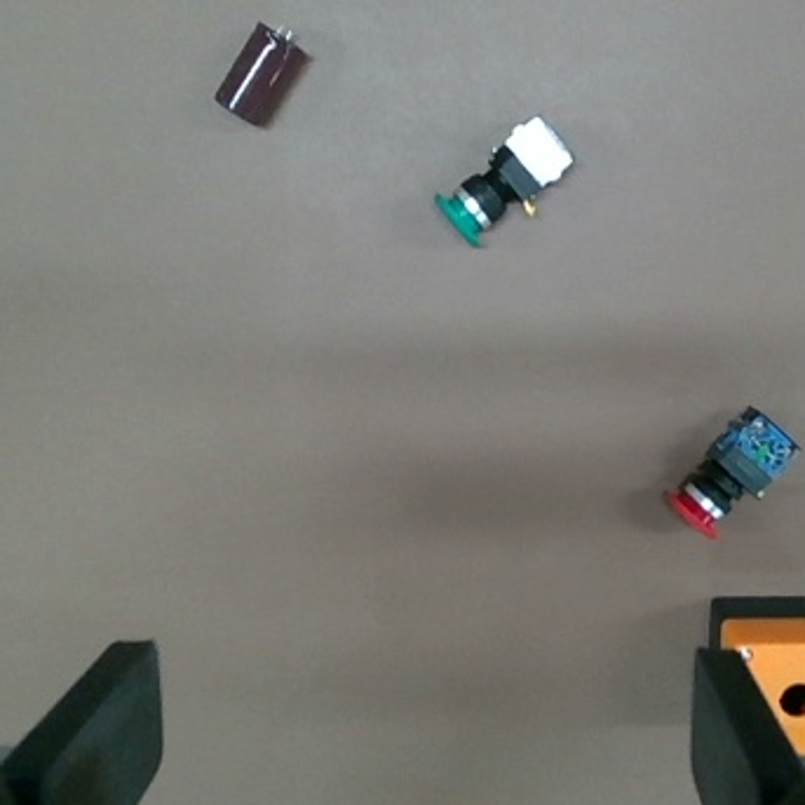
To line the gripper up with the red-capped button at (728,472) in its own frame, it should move 0.154 meters right and 0.065 meters down.
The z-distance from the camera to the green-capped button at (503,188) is 0.518 meters.
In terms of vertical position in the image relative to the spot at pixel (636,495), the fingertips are further down.
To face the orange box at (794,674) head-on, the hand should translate 0.187 meters right and 0.175 meters down.
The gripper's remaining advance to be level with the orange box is 0.337 meters.
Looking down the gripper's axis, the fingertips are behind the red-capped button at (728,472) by 0.371 meters.
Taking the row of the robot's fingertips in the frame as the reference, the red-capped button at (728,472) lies above it.
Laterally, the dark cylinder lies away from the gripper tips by 0.116 meters left.
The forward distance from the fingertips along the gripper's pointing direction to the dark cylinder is 0.367 meters.
